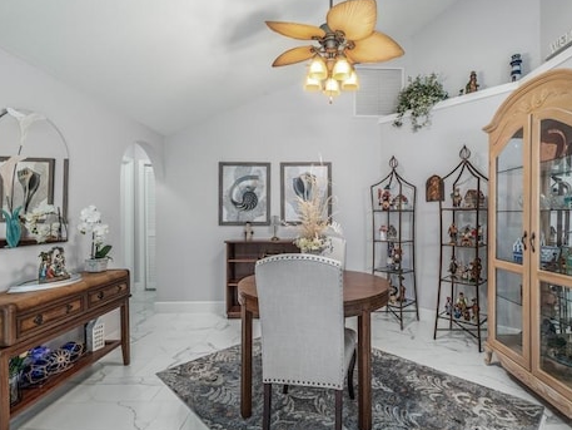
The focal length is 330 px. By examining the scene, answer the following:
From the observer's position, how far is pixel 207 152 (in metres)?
4.43

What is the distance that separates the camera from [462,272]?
3264 mm

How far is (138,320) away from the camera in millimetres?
4235

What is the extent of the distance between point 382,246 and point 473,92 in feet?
6.86

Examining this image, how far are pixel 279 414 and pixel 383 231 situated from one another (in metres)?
2.49

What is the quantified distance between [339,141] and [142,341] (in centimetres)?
322

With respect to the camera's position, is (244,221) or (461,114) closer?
(461,114)

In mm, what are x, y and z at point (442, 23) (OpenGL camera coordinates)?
(1896, 2302, -3710)

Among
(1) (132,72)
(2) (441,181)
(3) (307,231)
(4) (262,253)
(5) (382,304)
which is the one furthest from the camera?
(4) (262,253)

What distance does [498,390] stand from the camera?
7.13ft

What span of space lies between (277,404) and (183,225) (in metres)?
2.81

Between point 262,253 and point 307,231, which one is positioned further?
point 262,253

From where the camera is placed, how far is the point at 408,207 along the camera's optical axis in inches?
155

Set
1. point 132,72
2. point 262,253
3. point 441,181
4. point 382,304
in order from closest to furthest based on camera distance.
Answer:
point 382,304, point 132,72, point 441,181, point 262,253

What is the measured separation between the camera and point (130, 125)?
12.1ft

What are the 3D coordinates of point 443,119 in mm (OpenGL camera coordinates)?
(1819, 1088, -3539)

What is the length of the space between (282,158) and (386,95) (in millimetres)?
1648

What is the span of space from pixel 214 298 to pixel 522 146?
3.78 meters

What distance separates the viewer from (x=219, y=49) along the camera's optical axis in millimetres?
2935

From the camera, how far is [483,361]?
2.62 meters

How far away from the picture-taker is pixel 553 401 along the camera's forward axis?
1.79 meters

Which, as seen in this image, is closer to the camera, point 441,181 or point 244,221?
point 441,181

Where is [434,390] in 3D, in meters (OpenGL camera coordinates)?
(1.07, -1.25, -2.23)
